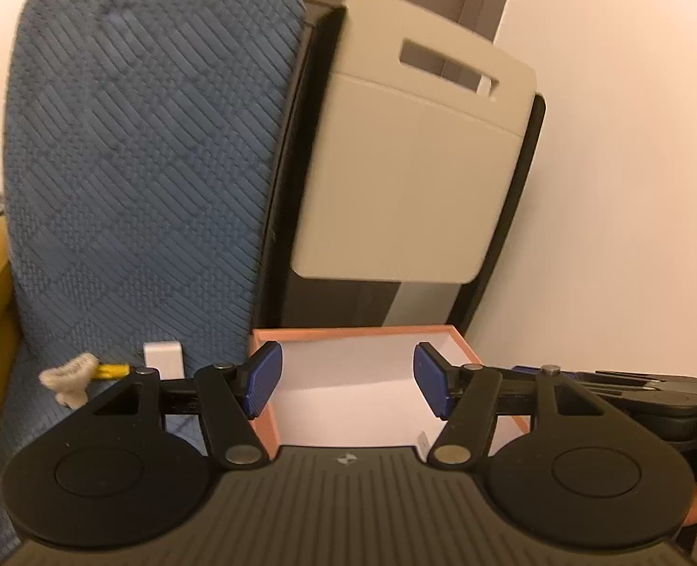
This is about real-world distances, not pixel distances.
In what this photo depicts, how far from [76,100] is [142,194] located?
0.143 meters

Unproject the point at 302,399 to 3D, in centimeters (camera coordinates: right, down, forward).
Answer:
(-6.6, 16.7, 48.5)

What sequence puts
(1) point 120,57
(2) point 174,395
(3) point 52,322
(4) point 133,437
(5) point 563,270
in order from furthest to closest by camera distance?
(5) point 563,270, (3) point 52,322, (1) point 120,57, (2) point 174,395, (4) point 133,437

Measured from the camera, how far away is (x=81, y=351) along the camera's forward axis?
38.5cm

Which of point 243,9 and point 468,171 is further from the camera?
point 468,171

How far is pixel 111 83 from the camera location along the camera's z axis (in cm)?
26.6

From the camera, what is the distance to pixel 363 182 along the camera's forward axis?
0.387 metres

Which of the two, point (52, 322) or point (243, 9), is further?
point (52, 322)

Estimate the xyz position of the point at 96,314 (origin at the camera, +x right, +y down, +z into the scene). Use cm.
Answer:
(-33.1, 4.4, 37.6)

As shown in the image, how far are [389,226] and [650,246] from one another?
0.389 m

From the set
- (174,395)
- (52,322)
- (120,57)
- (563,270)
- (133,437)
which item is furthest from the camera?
(563,270)

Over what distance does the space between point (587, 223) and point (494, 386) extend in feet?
1.731

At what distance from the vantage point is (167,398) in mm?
90

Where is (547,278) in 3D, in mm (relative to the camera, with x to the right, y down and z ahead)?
(348, -6, 549)

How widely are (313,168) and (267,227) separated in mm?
89

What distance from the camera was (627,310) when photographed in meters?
0.402

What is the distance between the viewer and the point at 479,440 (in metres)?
0.066

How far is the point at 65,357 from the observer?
372 mm

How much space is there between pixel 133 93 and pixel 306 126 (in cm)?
19.6

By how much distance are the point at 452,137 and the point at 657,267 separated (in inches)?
13.79

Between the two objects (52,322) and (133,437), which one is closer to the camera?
(133,437)

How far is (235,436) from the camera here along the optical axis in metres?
0.068

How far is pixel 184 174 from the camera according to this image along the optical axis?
13.47 inches
